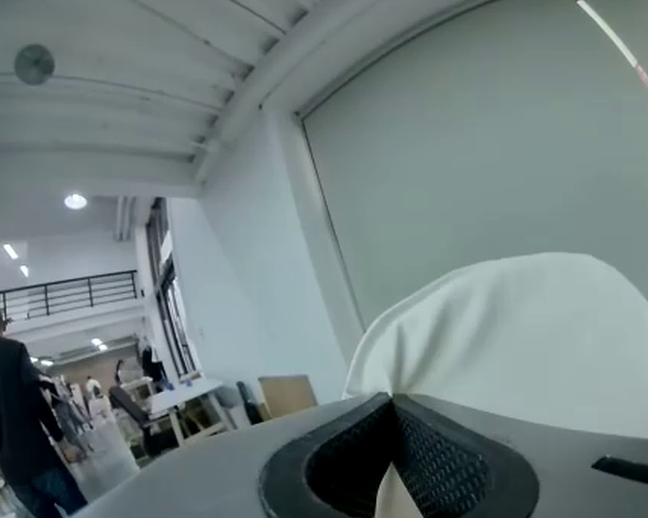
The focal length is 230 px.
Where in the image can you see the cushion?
[515,334]

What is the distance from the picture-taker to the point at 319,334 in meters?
1.128

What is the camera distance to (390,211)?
102.5cm

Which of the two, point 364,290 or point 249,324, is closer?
point 364,290

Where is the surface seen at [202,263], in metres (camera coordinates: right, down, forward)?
(-1.102, 0.028, 2.063)

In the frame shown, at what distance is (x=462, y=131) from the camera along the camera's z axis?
2.547 ft

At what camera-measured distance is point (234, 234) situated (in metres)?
1.618

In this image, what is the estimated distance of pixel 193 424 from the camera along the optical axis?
72.28 inches

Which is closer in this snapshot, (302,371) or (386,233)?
(386,233)

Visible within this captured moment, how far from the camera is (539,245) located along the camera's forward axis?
0.604 meters

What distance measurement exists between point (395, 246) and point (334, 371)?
0.692 metres

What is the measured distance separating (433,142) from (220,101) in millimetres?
1437

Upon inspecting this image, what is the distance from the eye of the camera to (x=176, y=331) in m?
4.271

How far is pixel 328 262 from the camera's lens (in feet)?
3.889

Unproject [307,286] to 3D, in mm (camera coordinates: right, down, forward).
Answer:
(-85, 135, 1158)

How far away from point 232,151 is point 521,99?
1.737 metres

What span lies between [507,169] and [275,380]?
1.750m

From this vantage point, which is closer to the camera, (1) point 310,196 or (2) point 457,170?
(2) point 457,170
